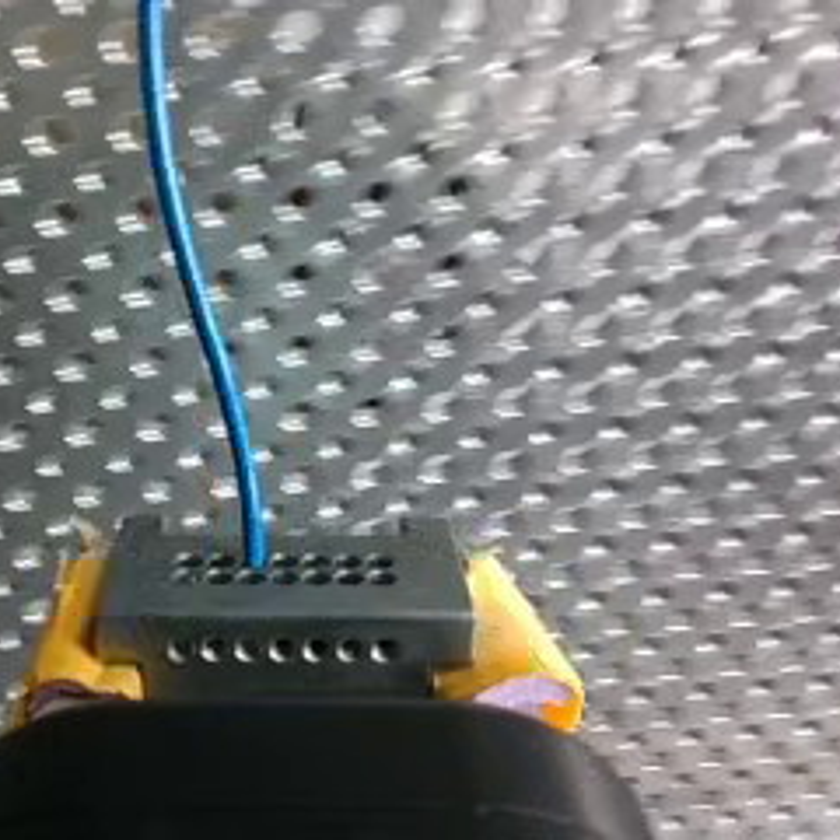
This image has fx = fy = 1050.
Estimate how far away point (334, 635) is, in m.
0.113
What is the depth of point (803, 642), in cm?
34.2
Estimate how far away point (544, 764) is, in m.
0.081
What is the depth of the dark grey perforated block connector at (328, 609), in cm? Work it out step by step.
Actual span ≈ 4.0 cm
Endpoints: (103, 609), (470, 609)
Span in pixels = 470 − 103 = 367 px
Distance = focal length × actual span / span in pixels = 1050 × 4.0 / 367 = 11.4 cm
